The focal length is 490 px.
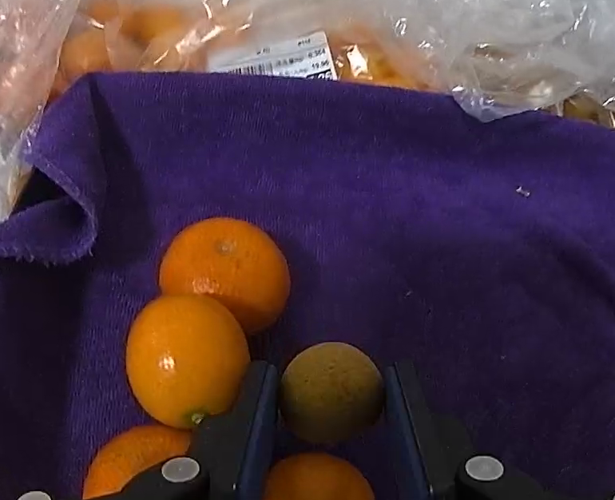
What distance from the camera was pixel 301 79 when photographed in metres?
0.20

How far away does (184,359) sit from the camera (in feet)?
0.36

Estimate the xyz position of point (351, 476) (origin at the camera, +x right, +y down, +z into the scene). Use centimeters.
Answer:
(1.0, 5.5, 11.0)

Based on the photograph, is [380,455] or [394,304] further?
[394,304]

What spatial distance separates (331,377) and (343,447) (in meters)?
0.04

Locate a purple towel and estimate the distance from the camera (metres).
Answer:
(417, 208), 0.203 metres

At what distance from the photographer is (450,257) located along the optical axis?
0.19 m

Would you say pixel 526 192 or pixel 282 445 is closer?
pixel 282 445

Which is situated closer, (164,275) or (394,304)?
(164,275)

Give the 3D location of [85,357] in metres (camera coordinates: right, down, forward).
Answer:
(-0.071, 0.034, 0.144)

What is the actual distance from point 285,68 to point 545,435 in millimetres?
181

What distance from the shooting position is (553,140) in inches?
8.36

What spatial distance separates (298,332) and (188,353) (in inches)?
2.14

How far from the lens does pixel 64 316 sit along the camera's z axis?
144mm

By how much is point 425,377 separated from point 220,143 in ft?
0.40

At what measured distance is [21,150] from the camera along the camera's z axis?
15.7 cm

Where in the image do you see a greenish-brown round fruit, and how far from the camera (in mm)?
[330,390], 111 mm

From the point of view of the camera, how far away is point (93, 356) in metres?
0.14

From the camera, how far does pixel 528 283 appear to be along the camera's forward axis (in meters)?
0.18
